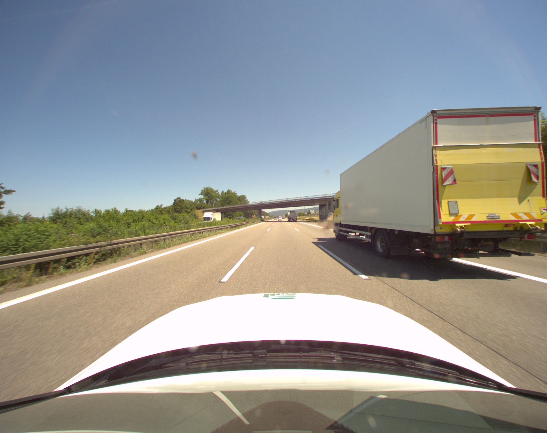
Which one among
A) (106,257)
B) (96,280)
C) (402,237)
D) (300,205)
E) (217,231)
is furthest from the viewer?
(300,205)

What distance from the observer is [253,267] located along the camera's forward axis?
6297mm

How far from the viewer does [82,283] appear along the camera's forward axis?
4916 millimetres

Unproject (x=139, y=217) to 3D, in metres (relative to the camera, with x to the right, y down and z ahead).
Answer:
(-30.41, 0.40, 45.03)

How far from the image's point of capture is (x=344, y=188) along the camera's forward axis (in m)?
12.2

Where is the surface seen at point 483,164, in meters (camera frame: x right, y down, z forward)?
(3.87, -0.94, 3.85)

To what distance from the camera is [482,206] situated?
12.5 feet

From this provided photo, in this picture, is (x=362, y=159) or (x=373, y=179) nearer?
(x=373, y=179)

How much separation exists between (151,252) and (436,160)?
1090 centimetres

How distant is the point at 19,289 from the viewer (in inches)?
181

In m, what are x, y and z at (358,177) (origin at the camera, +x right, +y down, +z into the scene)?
(3.67, -1.70, 9.31)

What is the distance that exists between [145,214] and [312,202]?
43.6 metres

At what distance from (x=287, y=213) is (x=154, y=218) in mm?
43236

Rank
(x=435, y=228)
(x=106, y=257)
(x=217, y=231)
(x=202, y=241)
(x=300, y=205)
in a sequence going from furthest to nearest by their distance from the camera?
(x=300, y=205), (x=217, y=231), (x=202, y=241), (x=106, y=257), (x=435, y=228)

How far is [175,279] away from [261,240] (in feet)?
28.4

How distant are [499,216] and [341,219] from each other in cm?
843

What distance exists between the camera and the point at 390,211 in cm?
668

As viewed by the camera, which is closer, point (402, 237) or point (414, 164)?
point (414, 164)

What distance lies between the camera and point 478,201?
3902mm

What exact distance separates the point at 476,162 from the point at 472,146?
1.02 ft

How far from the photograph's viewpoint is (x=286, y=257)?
7.80m

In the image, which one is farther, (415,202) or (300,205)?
(300,205)

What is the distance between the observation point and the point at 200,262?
699cm
